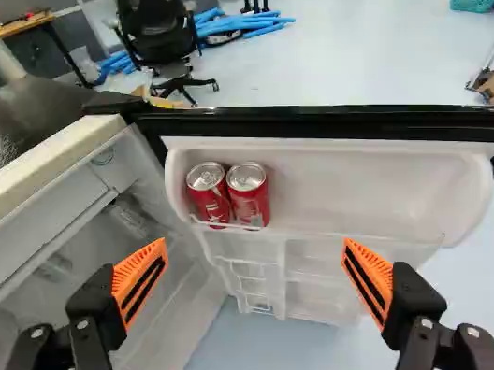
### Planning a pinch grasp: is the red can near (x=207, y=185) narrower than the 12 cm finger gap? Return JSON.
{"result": true}

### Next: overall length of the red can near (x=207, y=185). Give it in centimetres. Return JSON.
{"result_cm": 8.8}

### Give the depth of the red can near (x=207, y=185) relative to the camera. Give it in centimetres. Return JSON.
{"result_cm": 29.9}

